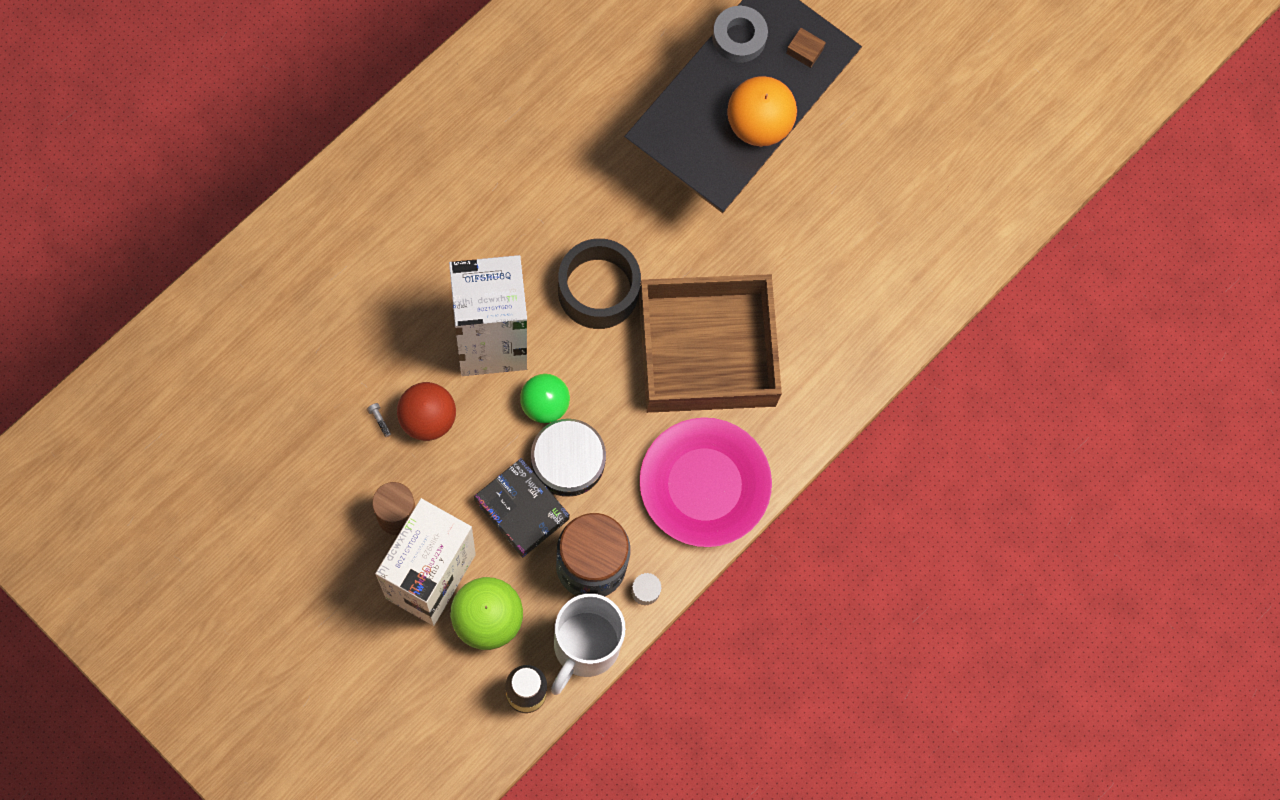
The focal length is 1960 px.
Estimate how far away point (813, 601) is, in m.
3.135
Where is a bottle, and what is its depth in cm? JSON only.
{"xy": [526, 689], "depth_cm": 208.2}
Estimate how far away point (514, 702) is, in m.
2.106
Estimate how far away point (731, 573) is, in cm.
314.0
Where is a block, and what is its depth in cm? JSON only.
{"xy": [805, 47], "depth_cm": 222.9}
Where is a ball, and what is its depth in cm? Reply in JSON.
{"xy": [545, 398], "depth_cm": 220.8}
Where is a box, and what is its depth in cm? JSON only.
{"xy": [521, 507], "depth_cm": 220.1}
